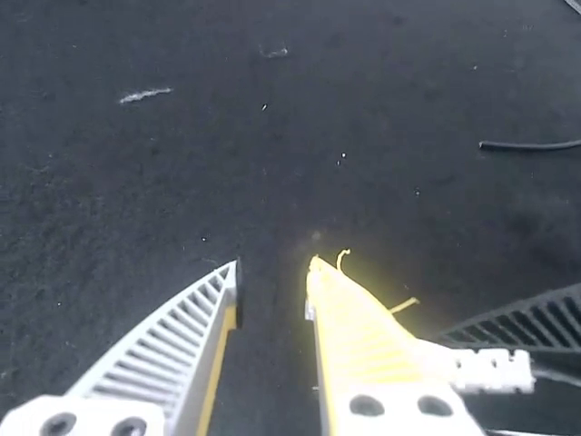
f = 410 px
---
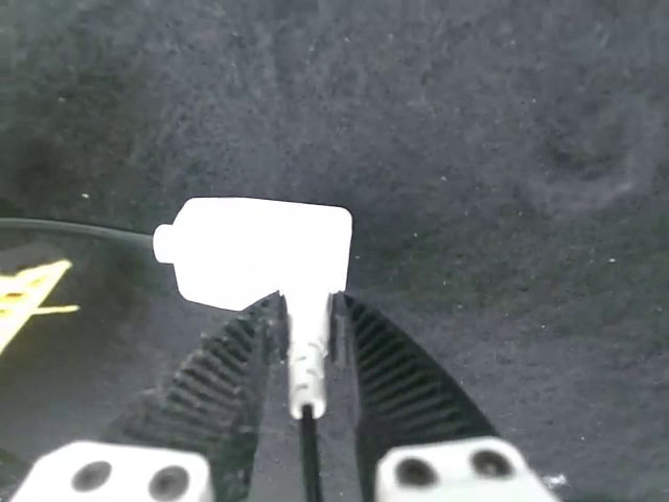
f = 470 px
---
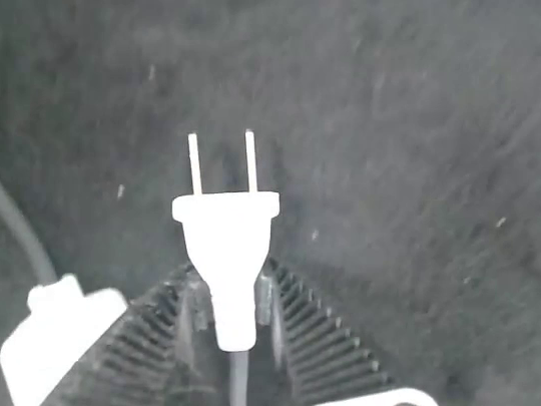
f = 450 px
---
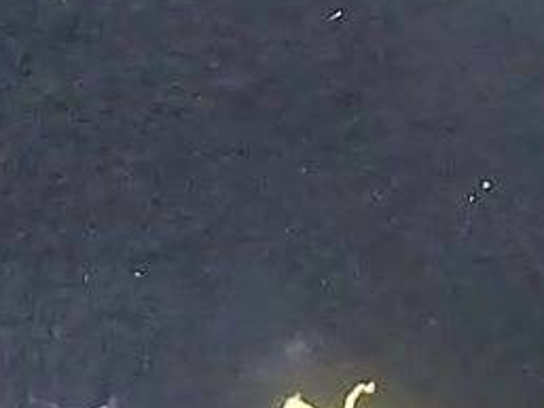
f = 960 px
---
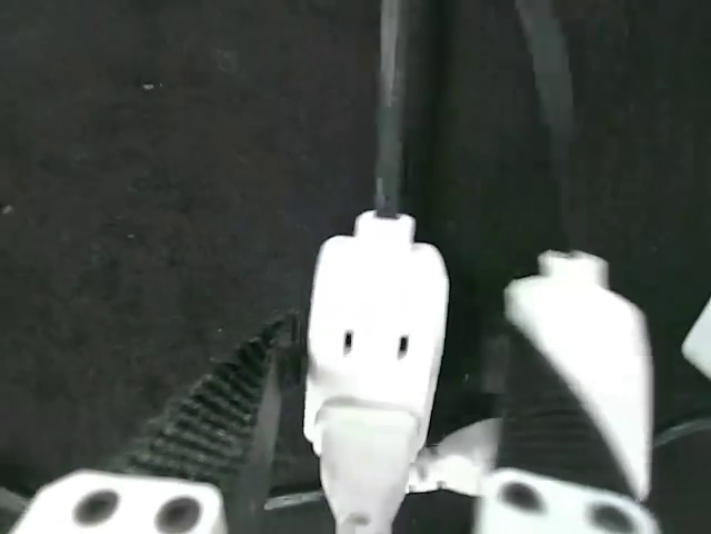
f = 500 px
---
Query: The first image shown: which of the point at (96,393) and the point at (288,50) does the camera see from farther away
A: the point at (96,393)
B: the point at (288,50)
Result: B
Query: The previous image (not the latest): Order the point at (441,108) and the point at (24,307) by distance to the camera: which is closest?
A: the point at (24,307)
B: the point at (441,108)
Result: A
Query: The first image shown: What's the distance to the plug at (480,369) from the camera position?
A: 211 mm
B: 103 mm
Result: B
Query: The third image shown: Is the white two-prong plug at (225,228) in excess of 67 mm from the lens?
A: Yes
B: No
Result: A
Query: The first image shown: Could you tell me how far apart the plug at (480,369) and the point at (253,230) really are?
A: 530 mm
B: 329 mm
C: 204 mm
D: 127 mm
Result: D
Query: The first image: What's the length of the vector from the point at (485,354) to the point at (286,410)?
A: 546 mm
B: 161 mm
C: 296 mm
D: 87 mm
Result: D
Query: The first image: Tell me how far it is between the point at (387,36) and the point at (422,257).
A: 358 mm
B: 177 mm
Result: B
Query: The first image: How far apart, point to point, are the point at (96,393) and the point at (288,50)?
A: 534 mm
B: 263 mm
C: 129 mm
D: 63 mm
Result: B
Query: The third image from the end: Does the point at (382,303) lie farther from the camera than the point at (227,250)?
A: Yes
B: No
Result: A
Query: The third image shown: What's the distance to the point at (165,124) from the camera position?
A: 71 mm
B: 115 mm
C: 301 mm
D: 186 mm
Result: B
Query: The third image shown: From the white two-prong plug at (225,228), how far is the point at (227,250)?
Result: 6 mm
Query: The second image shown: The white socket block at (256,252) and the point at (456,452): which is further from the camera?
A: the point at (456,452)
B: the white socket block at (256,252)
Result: B
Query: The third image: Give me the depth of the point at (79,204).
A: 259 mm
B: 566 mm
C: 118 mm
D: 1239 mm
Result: C
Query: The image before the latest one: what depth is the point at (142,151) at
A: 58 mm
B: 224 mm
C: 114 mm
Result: B
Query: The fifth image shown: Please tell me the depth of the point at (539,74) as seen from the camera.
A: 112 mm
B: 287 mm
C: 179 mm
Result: A
